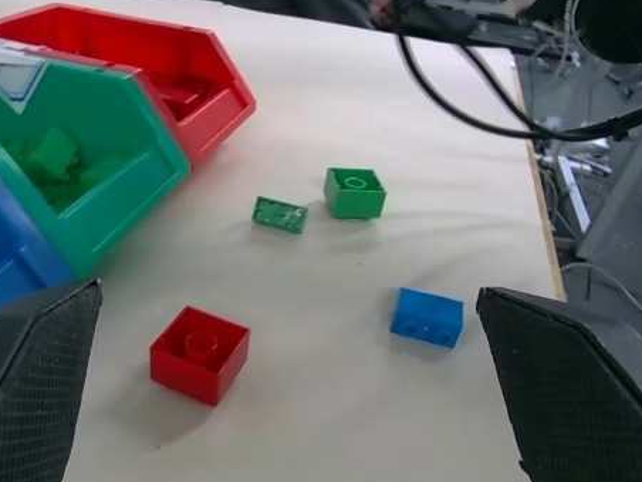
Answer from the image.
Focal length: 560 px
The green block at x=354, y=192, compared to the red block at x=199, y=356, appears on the right side in the image.
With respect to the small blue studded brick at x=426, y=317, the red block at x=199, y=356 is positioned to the left in the frame.
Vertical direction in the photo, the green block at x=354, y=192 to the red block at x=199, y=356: down.
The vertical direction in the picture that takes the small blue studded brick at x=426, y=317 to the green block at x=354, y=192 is up.
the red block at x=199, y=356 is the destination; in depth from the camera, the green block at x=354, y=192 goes closer
